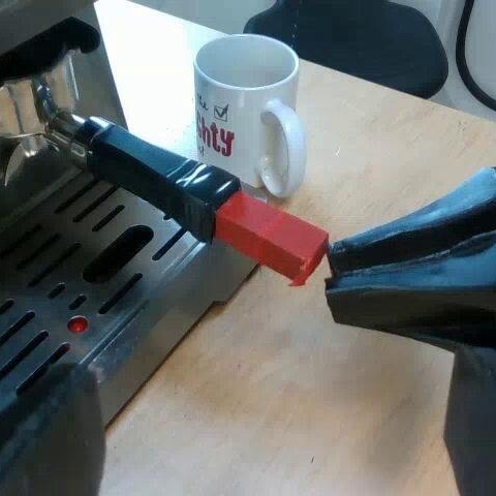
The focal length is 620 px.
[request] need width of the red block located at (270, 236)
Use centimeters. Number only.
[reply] 2.5
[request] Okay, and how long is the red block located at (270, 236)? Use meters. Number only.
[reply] 0.048
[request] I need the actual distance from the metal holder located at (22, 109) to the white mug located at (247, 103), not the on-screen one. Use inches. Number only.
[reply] 7.9
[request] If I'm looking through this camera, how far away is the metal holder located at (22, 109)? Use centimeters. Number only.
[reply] 28.7
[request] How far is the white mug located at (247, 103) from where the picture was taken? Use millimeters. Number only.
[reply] 456
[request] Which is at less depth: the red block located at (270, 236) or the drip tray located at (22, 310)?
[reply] red block
